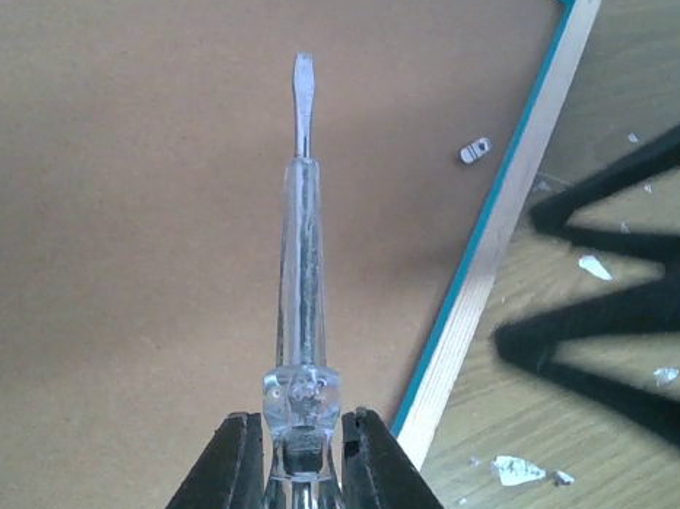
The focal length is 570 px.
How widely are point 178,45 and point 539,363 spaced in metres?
0.195

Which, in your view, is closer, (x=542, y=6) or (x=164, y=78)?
(x=164, y=78)

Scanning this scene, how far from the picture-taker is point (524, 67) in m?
0.326

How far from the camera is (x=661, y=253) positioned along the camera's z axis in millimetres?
230

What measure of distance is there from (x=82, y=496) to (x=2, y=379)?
1.99 inches

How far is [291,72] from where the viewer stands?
0.266 m

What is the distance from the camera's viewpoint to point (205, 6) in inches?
10.07

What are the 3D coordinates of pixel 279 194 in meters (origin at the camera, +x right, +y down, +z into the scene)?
(-0.027, -0.026, 0.252)

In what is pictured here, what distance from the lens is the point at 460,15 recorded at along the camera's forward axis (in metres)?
0.314

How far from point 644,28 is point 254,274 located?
31.0 centimetres

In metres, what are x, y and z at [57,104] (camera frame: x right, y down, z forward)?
(-0.114, -0.061, 0.223)

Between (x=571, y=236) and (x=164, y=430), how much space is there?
179 mm

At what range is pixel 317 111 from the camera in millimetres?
266

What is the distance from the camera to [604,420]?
29.6cm

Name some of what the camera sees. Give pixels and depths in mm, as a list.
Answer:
- brown back panel (56, 181): 217 mm
- flat screwdriver (302, 254): 97 mm

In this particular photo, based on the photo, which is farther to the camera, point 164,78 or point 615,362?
point 615,362

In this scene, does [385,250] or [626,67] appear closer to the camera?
[385,250]

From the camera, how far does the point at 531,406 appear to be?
0.281 meters
